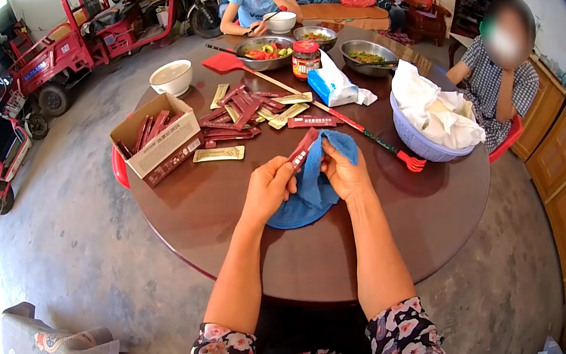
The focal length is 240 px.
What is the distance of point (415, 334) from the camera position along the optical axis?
21.7 centimetres

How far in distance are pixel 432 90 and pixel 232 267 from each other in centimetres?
55.9

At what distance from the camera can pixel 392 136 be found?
0.552 metres

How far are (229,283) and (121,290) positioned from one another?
1021 mm

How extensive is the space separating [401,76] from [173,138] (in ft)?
1.726

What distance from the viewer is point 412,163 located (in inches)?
17.88

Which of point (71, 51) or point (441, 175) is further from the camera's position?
point (71, 51)

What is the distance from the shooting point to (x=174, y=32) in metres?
2.137

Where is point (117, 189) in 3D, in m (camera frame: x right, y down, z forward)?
(-1.021, 0.066, 1.192)

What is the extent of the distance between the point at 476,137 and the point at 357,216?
0.336 m

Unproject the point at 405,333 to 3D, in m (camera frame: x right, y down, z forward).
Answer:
(0.170, 0.202, 0.228)

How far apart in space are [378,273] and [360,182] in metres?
0.140

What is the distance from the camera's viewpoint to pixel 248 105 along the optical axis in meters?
0.547

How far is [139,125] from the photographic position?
44.5 cm

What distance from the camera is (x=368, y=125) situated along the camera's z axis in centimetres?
57.0

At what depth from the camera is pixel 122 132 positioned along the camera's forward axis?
0.423m

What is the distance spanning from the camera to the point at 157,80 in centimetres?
59.5

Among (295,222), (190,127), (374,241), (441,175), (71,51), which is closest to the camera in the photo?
(374,241)

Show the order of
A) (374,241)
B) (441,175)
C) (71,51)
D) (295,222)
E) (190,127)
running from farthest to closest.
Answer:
(71,51) → (441,175) → (190,127) → (295,222) → (374,241)

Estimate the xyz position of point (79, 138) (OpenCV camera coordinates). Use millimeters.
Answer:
(-1815, -382, 1505)

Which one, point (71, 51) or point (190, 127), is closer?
point (190, 127)

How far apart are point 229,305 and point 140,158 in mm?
313

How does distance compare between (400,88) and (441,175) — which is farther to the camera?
(441,175)
